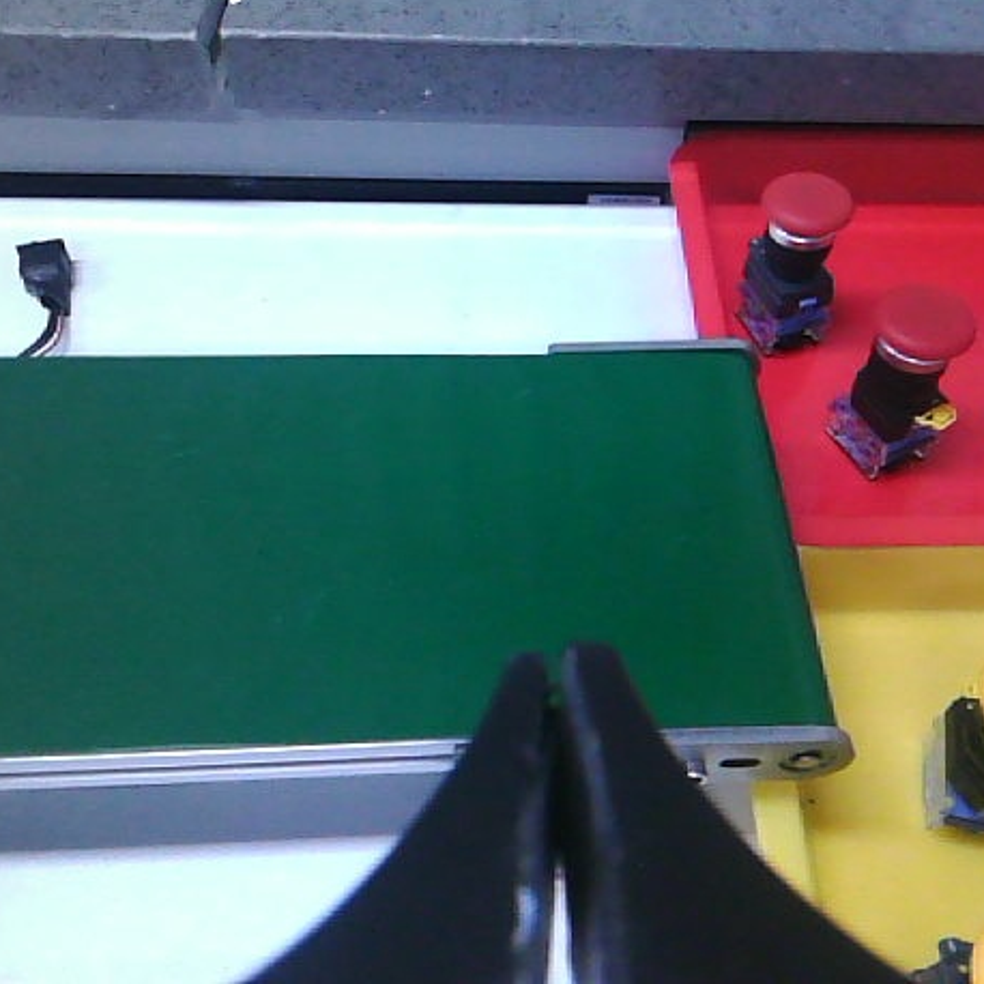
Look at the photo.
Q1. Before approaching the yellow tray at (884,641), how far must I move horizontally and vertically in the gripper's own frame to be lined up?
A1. right by 11.8 cm, then down by 13.6 cm

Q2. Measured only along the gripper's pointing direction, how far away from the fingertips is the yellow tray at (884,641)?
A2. around 24.7 cm

